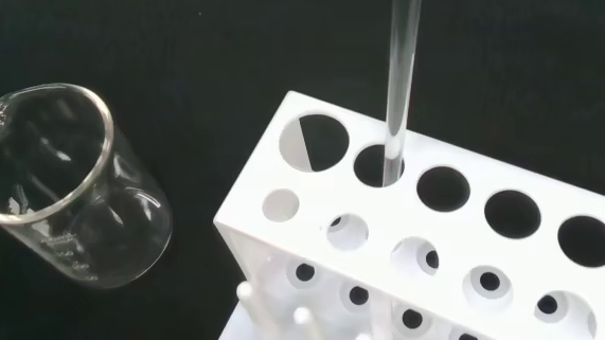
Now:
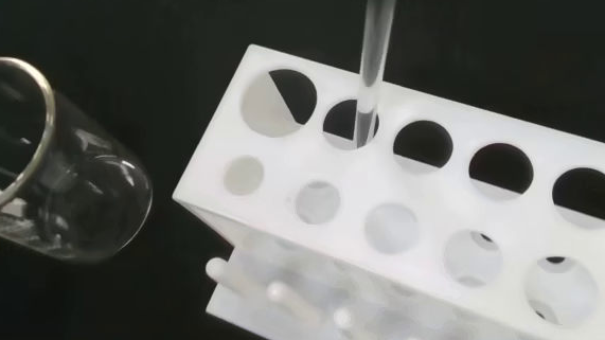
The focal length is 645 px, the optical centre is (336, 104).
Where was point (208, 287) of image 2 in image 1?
[220, 321]
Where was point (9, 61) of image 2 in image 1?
[74, 88]
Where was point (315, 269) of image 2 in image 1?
[325, 308]
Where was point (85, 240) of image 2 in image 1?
[109, 266]
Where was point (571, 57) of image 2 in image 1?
[563, 130]
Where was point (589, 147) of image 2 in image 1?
[589, 198]
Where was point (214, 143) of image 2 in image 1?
[254, 175]
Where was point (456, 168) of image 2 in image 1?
[473, 209]
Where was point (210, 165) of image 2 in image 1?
[249, 194]
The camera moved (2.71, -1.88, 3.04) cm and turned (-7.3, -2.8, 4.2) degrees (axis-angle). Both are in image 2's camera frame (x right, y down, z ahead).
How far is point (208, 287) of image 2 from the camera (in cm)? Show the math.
In image 1: (220, 321)
Lens distortion: small
Without the rotation = (220, 321) rotated by (7.3, 2.8, -4.2) degrees = (268, 238)
Disparity in x = 268 - 208 = 60 px
Pixels from centre = 268 - 336 = -68 px
Depth = (focal length · move right - pixels from centre · move ahead) / disparity = (645 · 2.71 - (-68) · 3.04) / 60 = (1747.95 - (-206.72)) / 60 = 1954.67 / 60 = 32.6 cm
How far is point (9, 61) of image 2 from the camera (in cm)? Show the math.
In image 1: (74, 88)
Lens distortion: small
Without the rotation = (74, 88) rotated by (7.3, 2.8, -4.2) degrees = (104, 24)
Disparity in x = 104 - 9 = 95 px
Pixels from centre = 104 - 336 = -232 px
Depth = (focal length · move right - pixels from centre · move ahead) / disparity = (645 · 2.71 - (-232) · 3.04) / 95 = (1747.95 - (-705.28)) / 95 = 2453.23 / 95 = 25.8 cm
